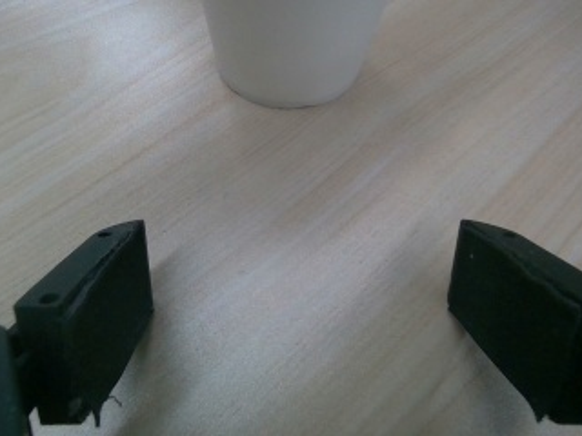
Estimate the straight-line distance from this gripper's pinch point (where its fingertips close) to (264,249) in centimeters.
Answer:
1.6

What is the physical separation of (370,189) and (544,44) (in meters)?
0.117

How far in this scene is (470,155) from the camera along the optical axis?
148 millimetres

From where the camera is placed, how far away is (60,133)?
14.3 centimetres

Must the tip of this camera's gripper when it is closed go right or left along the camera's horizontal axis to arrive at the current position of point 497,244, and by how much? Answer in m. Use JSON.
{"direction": "right", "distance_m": 0.040}

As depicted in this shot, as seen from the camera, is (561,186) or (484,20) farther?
(484,20)

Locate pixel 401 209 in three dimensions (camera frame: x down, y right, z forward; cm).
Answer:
(-0.3, 3.7, 13.5)

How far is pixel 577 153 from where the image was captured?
0.152 meters

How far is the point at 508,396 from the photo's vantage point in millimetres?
103

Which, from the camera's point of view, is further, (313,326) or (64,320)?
(313,326)

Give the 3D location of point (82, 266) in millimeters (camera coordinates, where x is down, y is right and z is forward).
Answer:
(9, -38, 69)

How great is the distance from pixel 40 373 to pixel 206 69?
13.8 cm

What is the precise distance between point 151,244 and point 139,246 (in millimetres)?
39

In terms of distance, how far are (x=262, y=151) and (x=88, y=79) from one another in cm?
8.4

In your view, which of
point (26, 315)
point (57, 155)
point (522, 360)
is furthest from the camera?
point (57, 155)

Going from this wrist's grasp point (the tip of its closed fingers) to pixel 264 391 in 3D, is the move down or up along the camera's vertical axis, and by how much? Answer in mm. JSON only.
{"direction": "down", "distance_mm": 39}

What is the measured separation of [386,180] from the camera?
0.141 m

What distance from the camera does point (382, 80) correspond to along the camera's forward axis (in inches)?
6.57

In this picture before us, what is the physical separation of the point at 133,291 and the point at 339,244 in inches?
2.63

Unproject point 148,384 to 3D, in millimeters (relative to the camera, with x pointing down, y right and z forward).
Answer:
(45, -38, 102)

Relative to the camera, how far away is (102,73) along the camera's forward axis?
0.162m

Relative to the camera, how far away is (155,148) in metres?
0.142

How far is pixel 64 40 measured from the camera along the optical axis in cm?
17.3

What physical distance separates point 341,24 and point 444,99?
0.062 metres

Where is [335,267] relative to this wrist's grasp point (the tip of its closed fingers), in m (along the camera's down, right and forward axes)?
(0.009, 0.012, 0.010)

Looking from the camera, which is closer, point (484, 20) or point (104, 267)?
point (104, 267)

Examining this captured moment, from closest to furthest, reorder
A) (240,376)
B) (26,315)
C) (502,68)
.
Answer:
1. (26,315)
2. (240,376)
3. (502,68)
